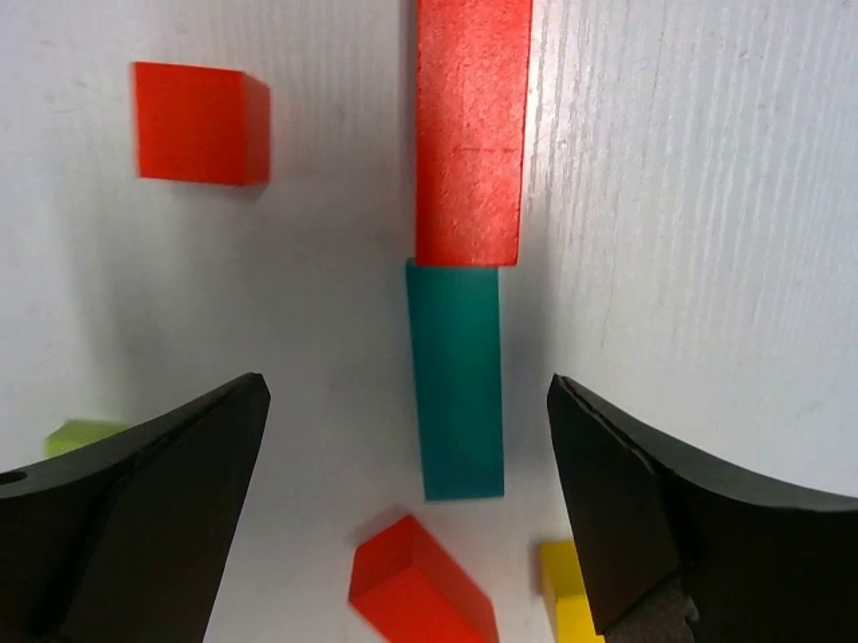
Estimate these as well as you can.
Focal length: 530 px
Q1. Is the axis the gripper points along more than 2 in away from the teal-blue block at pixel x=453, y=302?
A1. no

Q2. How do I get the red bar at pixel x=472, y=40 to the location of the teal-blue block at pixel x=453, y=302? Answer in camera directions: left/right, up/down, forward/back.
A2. 0.1 in to the left / 2.2 in down / 1.2 in forward

